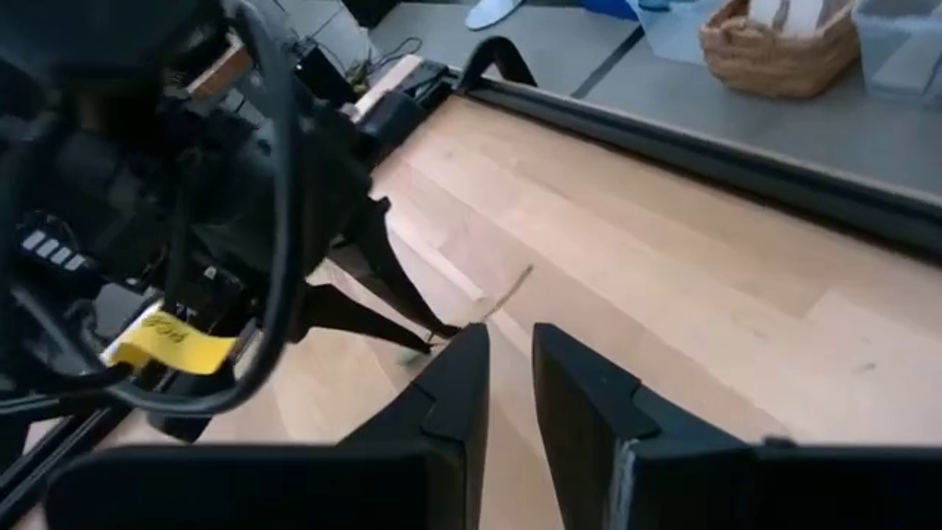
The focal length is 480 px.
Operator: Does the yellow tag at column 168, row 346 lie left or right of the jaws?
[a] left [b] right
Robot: a
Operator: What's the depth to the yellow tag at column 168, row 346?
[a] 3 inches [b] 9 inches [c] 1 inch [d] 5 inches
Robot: d
